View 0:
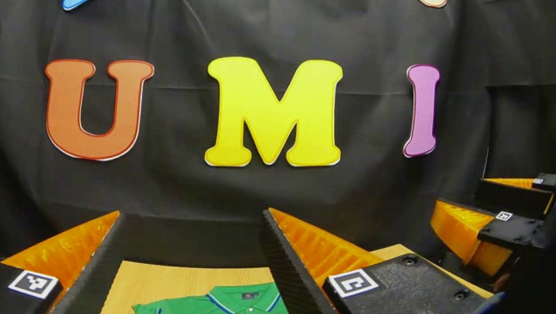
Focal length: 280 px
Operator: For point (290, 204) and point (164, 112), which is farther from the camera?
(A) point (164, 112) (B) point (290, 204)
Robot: B
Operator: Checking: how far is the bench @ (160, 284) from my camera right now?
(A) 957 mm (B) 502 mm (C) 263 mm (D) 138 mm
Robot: C
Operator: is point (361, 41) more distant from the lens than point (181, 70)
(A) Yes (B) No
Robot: A
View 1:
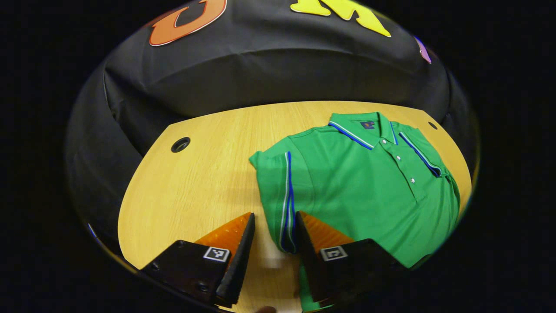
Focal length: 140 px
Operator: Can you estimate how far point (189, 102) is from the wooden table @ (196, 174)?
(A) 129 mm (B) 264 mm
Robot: A
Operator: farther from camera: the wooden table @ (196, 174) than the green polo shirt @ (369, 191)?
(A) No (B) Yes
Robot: B
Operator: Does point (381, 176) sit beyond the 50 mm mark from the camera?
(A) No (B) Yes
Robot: B
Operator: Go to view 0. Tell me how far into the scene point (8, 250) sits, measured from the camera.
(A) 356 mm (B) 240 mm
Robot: B
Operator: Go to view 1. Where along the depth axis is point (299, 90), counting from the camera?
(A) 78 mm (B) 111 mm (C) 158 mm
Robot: C
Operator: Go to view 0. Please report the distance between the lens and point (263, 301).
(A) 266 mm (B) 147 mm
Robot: A
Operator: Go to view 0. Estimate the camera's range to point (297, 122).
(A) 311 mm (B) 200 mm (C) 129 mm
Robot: A
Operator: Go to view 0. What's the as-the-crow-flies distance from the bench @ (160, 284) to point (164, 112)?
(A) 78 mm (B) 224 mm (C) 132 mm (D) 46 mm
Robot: B
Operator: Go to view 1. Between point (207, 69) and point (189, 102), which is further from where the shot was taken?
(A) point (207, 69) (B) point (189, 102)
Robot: B
